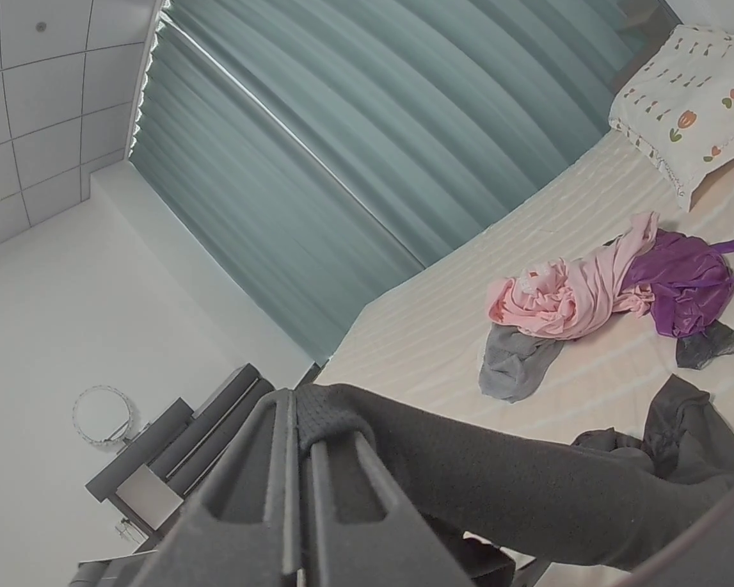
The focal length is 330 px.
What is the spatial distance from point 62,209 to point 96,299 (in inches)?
42.06

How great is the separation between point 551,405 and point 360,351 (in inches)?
38.87

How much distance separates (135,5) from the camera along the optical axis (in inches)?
51.38

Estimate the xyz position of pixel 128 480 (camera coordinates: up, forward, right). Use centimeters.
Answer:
(-155.5, 203.0, -171.2)

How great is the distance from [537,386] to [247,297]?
9.179 ft

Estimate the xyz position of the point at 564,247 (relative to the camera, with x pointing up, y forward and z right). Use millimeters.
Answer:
(102, 845, 531)

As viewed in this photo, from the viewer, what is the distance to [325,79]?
1542mm

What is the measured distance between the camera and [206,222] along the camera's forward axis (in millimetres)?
2681

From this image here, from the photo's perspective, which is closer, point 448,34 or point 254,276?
point 448,34

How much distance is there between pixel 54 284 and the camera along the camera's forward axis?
213.8 cm

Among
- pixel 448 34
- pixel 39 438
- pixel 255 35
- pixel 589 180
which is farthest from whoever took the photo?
pixel 39 438

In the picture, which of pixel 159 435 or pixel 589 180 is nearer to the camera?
pixel 589 180

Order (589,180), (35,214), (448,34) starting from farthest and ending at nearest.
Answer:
(35,214) → (448,34) → (589,180)

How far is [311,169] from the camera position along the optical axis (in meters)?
1.93

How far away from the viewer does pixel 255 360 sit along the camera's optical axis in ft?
9.39

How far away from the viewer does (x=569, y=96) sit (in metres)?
1.23

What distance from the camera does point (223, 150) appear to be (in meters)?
2.10

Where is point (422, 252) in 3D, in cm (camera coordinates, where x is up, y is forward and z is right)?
(23.8, 201.6, 33.8)

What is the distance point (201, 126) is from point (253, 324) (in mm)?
1791

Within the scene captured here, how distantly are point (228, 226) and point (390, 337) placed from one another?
6.196 ft

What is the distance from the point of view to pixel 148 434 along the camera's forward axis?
2.08 meters

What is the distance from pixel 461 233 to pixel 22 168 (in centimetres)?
320.5

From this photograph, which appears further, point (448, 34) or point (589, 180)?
point (448, 34)
